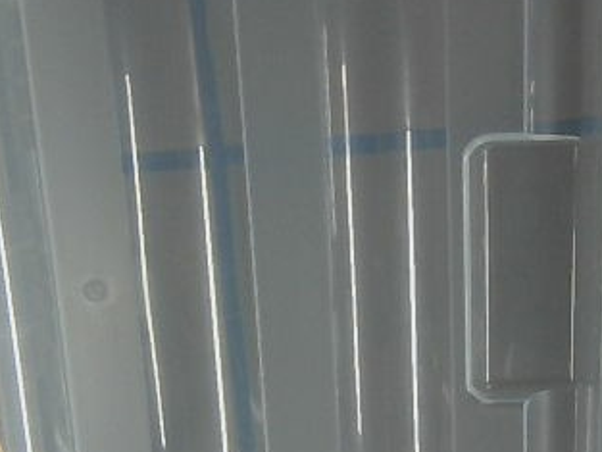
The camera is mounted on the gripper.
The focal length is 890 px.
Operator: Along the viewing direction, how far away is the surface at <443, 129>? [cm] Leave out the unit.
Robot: 45.0
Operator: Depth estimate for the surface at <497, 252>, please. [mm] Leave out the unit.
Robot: 462
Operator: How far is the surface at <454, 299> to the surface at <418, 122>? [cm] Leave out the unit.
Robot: 9.5
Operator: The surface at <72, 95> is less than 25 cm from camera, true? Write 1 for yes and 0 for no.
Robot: 0
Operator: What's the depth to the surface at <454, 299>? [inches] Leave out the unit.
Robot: 18.4
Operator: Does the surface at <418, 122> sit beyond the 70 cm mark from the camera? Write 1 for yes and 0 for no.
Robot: 0
